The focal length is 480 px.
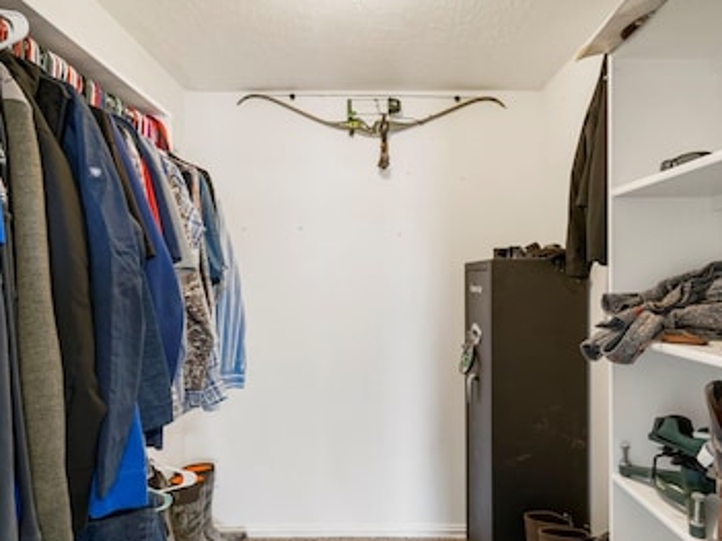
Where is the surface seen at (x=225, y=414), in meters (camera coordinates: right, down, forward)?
(-0.69, 0.75, 2.50)

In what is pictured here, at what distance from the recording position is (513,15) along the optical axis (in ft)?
5.90

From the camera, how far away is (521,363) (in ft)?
6.07

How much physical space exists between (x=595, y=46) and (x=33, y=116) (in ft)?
4.03

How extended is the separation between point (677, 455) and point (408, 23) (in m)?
1.68

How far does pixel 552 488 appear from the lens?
1.84m

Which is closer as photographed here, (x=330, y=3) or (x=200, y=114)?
(x=330, y=3)

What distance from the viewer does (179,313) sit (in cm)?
113

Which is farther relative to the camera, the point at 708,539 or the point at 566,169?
the point at 566,169

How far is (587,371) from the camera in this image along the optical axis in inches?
73.7

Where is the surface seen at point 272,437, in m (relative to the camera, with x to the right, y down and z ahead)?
(-0.44, 0.86, 2.49)

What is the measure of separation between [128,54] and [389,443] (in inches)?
82.9

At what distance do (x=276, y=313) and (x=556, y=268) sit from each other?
4.55 feet

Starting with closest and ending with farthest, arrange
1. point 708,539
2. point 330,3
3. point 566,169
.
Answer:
point 708,539
point 330,3
point 566,169

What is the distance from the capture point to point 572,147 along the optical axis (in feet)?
6.81

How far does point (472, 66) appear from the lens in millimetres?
2215

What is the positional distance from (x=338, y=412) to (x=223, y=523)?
813mm

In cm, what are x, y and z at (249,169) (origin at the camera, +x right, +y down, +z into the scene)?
(-56, -51, 253)

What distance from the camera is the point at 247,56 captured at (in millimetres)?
2179

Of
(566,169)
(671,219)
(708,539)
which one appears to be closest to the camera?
(708,539)

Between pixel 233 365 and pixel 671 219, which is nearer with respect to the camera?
pixel 671 219

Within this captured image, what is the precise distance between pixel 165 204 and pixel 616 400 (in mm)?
1254

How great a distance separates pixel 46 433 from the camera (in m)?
0.80
